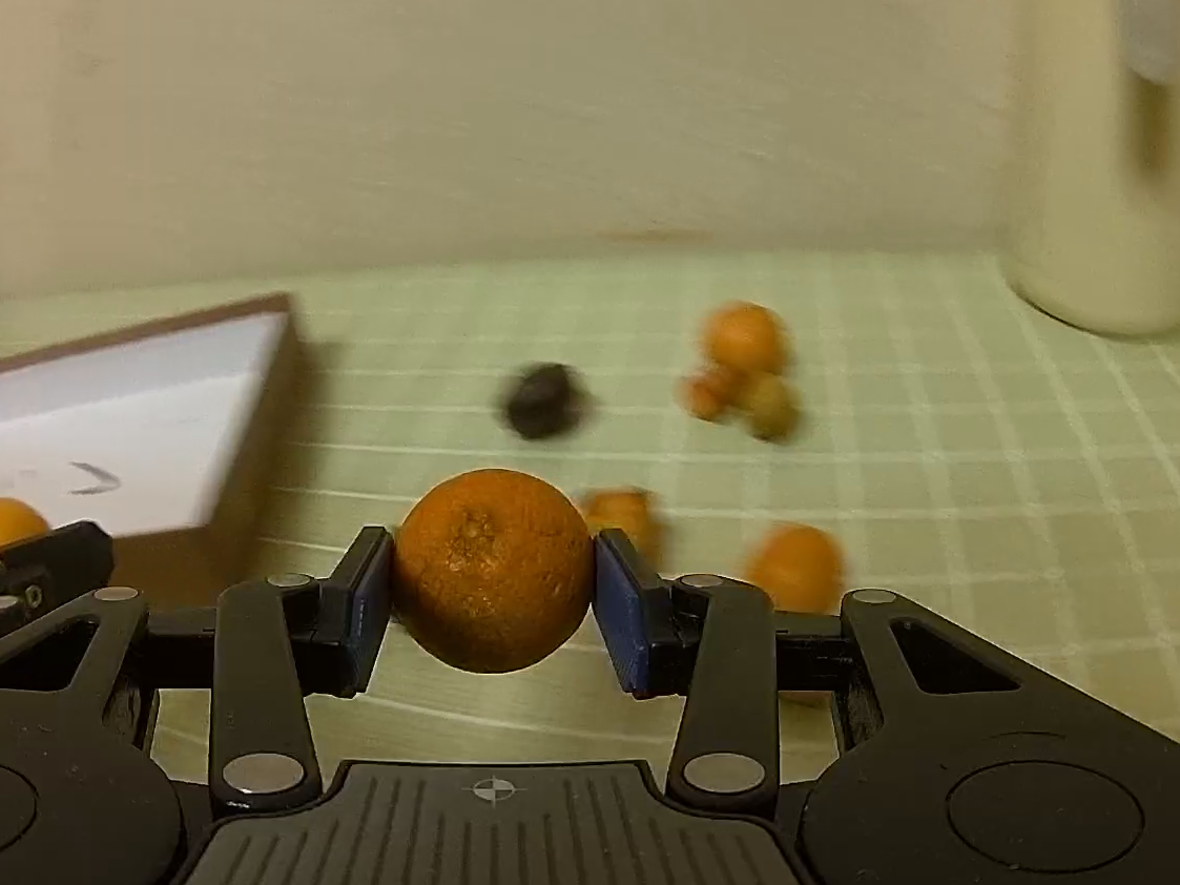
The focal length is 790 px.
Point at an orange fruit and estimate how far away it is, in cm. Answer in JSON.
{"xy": [492, 573], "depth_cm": 12.3}
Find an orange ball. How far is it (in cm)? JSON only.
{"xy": [1, 520], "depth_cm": 16.8}
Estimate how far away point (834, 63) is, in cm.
42.6
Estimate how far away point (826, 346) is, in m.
0.371
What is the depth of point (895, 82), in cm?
41.8
